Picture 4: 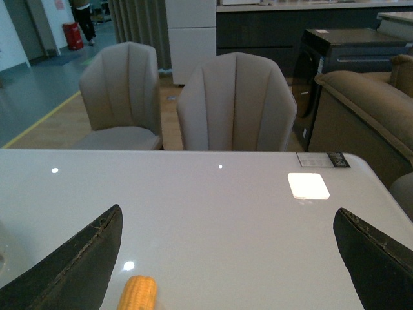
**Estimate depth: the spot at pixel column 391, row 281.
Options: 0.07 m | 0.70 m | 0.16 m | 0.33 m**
0.07 m

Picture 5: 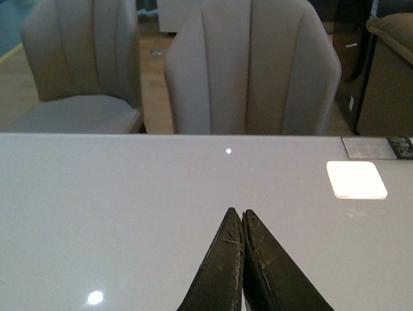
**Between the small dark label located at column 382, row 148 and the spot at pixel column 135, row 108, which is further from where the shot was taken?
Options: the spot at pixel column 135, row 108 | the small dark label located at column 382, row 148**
the spot at pixel column 135, row 108

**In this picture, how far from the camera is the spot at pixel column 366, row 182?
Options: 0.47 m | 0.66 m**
0.66 m

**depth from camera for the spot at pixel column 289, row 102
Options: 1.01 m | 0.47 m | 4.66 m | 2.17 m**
1.01 m

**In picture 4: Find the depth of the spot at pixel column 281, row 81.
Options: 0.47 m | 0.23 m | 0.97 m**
0.97 m

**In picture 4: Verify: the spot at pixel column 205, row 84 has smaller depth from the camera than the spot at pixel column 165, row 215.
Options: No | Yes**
No

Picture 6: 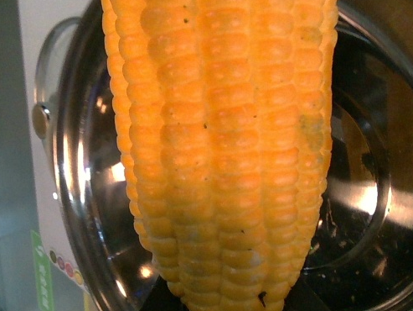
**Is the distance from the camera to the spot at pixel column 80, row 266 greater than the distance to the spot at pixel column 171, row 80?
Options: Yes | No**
Yes

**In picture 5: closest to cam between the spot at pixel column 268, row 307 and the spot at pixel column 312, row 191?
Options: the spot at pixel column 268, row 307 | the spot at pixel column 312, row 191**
the spot at pixel column 268, row 307

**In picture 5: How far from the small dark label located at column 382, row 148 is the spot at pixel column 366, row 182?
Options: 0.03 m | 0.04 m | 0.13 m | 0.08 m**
0.13 m

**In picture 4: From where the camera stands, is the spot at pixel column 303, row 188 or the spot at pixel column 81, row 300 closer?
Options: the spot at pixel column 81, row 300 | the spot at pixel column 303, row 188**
the spot at pixel column 81, row 300

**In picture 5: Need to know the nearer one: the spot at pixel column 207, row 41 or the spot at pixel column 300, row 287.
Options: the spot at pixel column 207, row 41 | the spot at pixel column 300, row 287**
the spot at pixel column 300, row 287

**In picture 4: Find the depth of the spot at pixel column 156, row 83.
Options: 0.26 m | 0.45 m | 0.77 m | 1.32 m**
1.32 m

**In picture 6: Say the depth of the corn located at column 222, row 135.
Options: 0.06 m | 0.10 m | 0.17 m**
0.06 m

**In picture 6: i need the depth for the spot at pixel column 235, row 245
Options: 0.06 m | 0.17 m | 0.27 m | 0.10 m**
0.06 m

